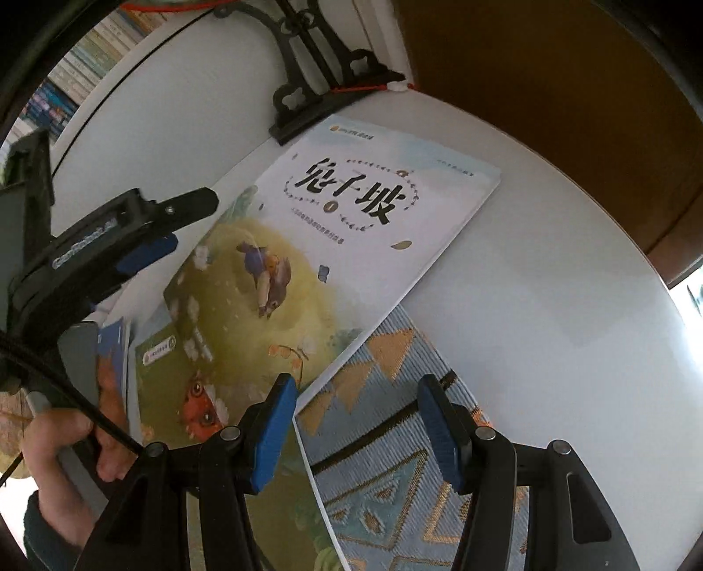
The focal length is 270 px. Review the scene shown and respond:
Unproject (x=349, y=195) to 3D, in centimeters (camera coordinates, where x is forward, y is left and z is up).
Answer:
(16.4, 0.3, 7.5)

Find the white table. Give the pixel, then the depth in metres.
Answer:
(549, 308), 0.114 metres

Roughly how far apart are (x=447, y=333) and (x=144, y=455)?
0.447 feet

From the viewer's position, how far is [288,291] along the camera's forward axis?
15.3 centimetres

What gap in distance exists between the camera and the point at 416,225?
0.481 feet

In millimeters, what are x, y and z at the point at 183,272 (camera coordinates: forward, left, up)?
(193, 143, 32)

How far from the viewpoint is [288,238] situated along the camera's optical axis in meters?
0.167

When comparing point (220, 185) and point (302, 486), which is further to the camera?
point (220, 185)

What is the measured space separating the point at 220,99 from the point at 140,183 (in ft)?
0.381

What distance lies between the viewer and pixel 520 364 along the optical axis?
0.112 meters

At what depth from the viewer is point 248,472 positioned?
6.2 cm

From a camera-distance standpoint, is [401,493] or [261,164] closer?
[401,493]

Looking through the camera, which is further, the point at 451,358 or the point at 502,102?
the point at 502,102

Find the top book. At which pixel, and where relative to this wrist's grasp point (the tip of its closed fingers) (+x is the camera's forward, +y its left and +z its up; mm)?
(343,229), offset (27, 8, 85)

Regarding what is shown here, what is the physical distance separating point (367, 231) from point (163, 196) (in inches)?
9.29

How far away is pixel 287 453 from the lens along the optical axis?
0.132 m

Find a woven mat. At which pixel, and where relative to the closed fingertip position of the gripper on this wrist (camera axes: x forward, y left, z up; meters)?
(396,422), offset (-0.007, -0.019, -0.017)

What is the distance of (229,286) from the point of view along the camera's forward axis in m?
0.170

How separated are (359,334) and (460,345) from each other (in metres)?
0.051

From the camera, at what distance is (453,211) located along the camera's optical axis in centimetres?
14.4
